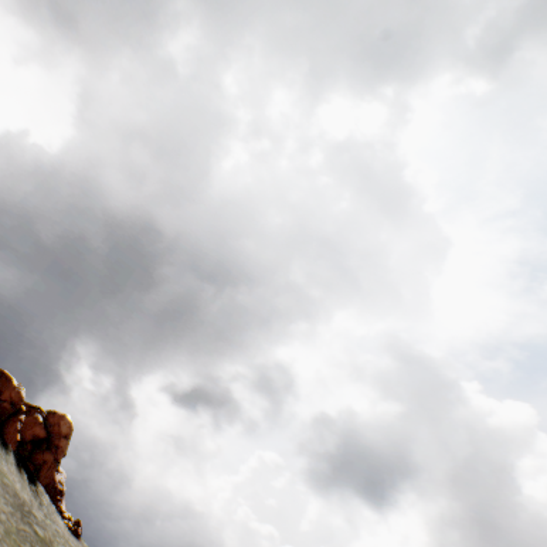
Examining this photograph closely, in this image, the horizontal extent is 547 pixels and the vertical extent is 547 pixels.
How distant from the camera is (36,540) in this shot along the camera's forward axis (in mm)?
29605

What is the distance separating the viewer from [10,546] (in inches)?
1022

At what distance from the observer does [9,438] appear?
40.6 m

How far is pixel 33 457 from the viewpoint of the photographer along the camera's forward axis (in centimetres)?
4757

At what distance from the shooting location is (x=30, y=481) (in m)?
43.7

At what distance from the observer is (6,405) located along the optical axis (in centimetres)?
4051

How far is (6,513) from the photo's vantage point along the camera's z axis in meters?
28.3
